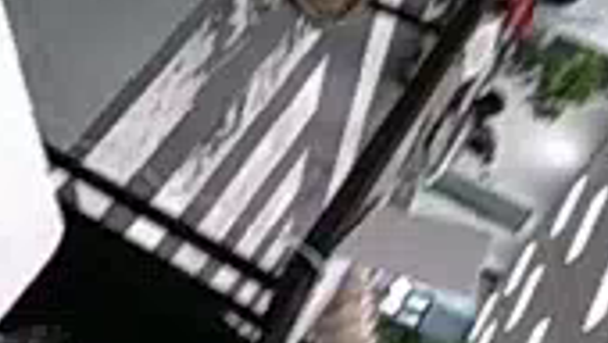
Point (538, 194) further away than point (459, 230)? Return JSON. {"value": true}
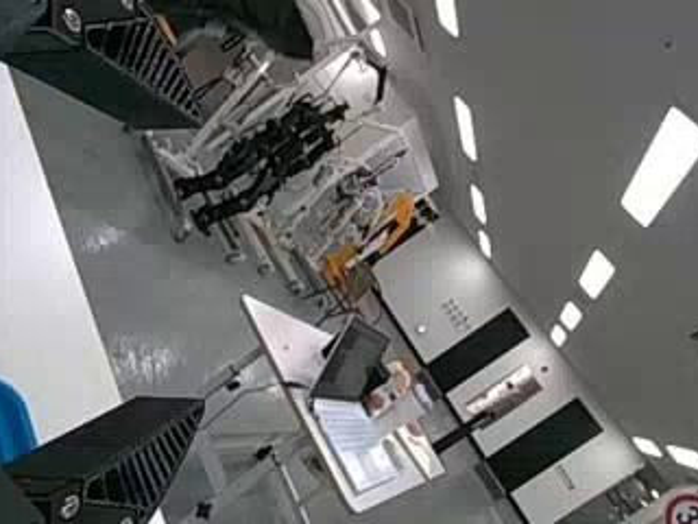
Point (581, 55) further away than point (489, 459)? Return JSON. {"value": false}
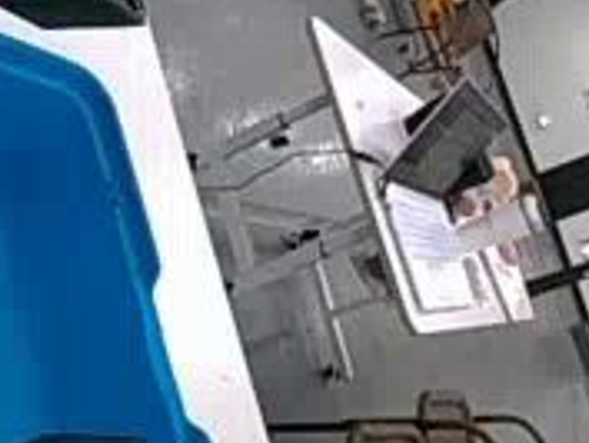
Point (384, 41) further away than point (467, 434)? Return JSON. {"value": true}
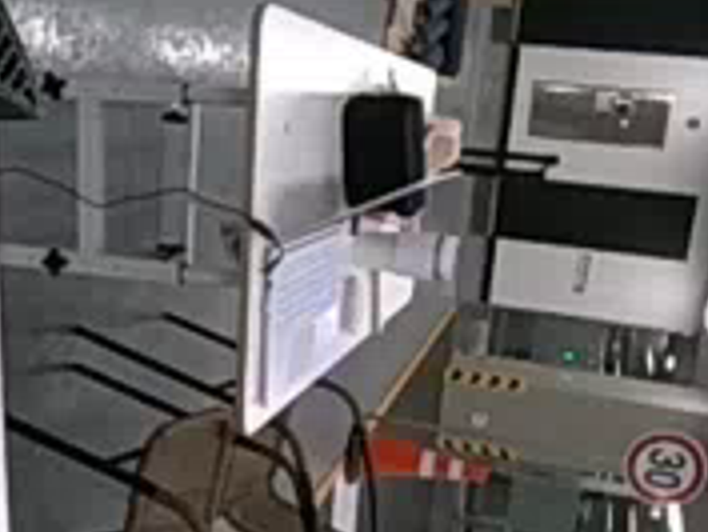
Point (14, 146) further away than point (450, 150)? Return JSON. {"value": false}
